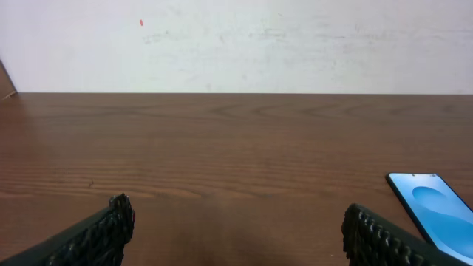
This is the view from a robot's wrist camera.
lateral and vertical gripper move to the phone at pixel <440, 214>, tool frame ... right 25.0 centimeters, then down 14.7 centimeters
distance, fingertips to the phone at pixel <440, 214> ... 32.6 centimeters
